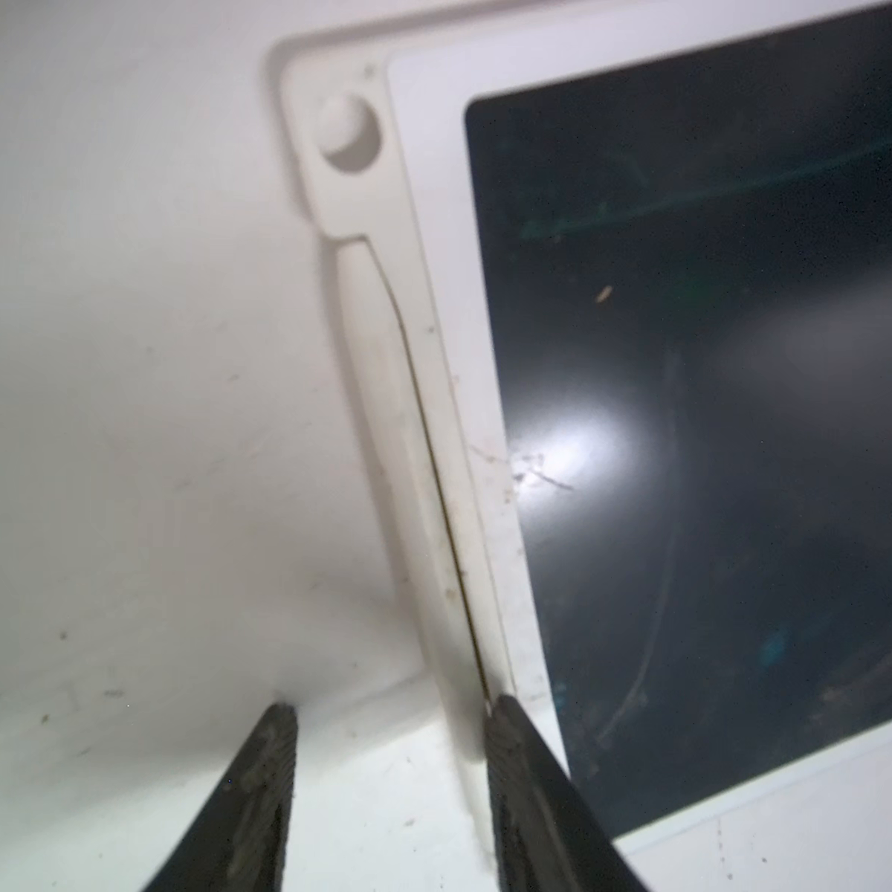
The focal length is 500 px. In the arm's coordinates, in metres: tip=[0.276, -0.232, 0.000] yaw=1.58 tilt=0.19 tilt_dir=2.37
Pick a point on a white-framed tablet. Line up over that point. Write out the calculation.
White-framed tablet: pixel (467, 63)
Spot straight below the gripper: (392, 722)
Gap right in the picture ~ 0.012 m
Gap up in the picture ~ 0.102 m
Picture right, in the arm's axes = (cos(yaw), sin(yaw)) = (cos(1.58), sin(1.58)) = (-0.009, 1.000)
Picture up, in the arm's axes = (-sin(yaw), cos(yaw)) = (-1.000, -0.009)
Move = gap right * picture right + gap up * picture up = 0.012 * (-0.009, 1.000) + 0.102 * (-1.000, -0.009) = (-0.102, 0.011) m
Goal = tip + move = (0.276, -0.232) + (-0.102, 0.011) = (0.174, -0.221) m
Length of the move = sqrt((-0.102)**2 + 0.011**2) = 0.103 m
Already lined up (within 0.02 m)? 0.103 >= 0.02, so no
